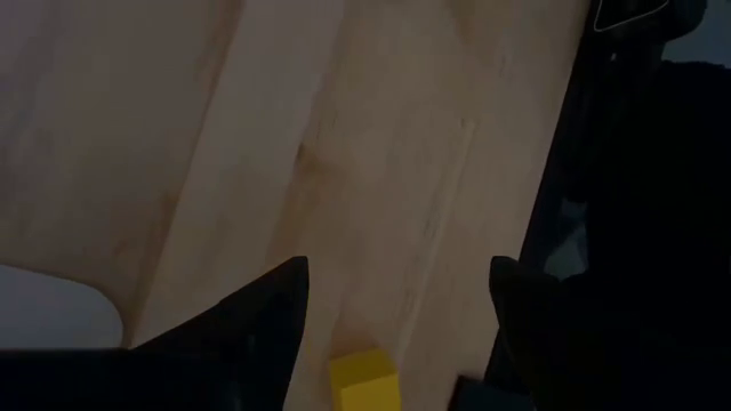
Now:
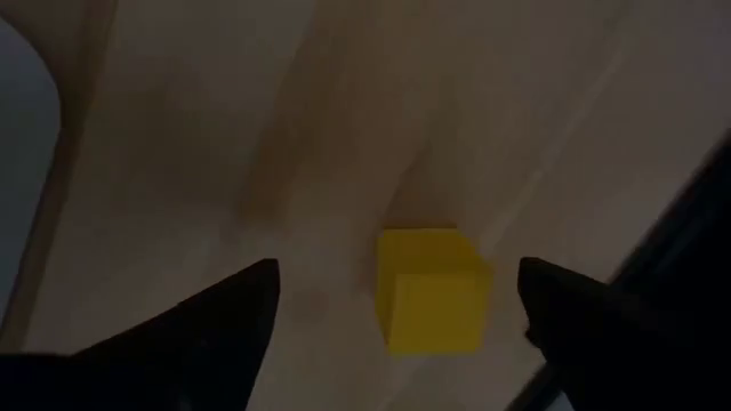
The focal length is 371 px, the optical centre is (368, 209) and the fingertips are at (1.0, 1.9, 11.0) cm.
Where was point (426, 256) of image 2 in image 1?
[358, 372]
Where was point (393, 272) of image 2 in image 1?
[338, 387]
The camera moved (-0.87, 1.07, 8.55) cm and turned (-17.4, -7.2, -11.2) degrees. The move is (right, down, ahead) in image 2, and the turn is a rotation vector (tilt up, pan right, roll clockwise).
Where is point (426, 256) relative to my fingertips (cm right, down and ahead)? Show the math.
Match in image 1: (358, 372)
Lens distortion: small
Corrected for the turn = (358, 372) rotated by (17.4, 7.2, 11.2) degrees = (385, 250)
Disparity in x = 385 - 426 = -41 px
Pixels from centre = 385 - 368 = 17 px
Depth = (focal length * move right - pixels from centre * move ahead) / disparity = (371 * (-0.87) - 17 * 8.55) / (-41) = (-322.77 - 145.35) / (-41) = -468.12 / (-41) = 11.4 cm
Right of the camera = (x - centre x) * depth / focal length = (426 - 368) * 11.4 / 371 = 1.8 cm
Down from the camera = (y - centre y) * depth / focal length = (256 - 209) * 11.4 / 371 = 1.4 cm
Offset = (right, down, depth) - fingertips = (1.8, 1.4, 11.4) - (1.0, 1.9, 11.0) = (0.8, -0.5, 0.4) cm
Is that point where the fingertips would close? maybe
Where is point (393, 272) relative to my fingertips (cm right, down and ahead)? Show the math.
Match in image 1: (338, 387)
Lens distortion: small
Corrected for the turn = (338, 387) rotated by (17.4, 7.2, 11.2) degrees = (365, 259)
Disparity in x = 365 - 393 = -28 px
Pixels from centre = 365 - 368 = -3 px
Depth = (focal length * move right - pixels from centre * move ahead) / disparity = (371 * (-0.87) - (-3) * 8.55) / (-28) = (-322.77 - (-25.65)) / (-28) = -297.12 / (-28) = 10.6 cm
Right of the camera = (x - centre x) * depth / focal length = (393 - 368) * 10.6 / 371 = 0.7 cm
Down from the camera = (y - centre y) * depth / focal length = (272 - 209) * 10.6 / 371 = 1.8 cm
Offset = (right, down, depth) - fingertips = (0.7, 1.8, 10.6) - (1.0, 1.9, 11.0) = (-0.3, -0.1, -0.4) cm
Is that point where the fingertips would close? yes
